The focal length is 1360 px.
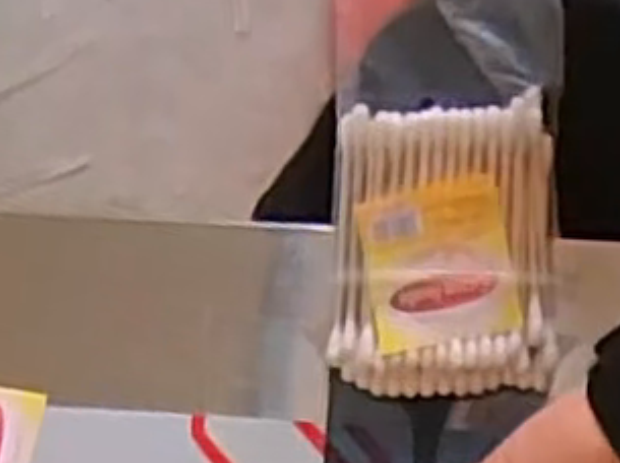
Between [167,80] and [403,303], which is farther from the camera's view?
[167,80]

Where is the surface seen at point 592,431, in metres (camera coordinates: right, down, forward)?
(0.065, 0.046, 0.308)

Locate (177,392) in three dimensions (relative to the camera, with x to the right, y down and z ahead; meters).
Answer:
(-0.036, 0.045, 0.378)

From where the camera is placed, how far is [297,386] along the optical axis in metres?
0.375

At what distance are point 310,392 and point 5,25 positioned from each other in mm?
642

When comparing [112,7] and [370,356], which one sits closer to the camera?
[370,356]

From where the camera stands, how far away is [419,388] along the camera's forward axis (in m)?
0.368

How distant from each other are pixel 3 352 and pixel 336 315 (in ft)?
0.309

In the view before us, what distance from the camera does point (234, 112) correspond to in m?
0.939

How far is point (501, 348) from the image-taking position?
36.4 centimetres

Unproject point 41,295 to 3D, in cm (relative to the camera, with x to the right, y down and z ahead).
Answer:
(-7.6, 1.8, 38.7)

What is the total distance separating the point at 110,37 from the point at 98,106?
0.169 ft

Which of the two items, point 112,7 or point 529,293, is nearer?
point 529,293

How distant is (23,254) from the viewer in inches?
15.31

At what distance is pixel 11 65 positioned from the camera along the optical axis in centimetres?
93.6

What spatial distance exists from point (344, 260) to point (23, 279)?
91 millimetres

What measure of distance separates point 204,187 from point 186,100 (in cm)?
6.3

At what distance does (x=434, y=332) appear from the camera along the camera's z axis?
1.193ft

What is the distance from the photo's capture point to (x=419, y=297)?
1.202 feet

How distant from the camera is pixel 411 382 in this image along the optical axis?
0.367m

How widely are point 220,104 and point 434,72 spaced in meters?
0.571
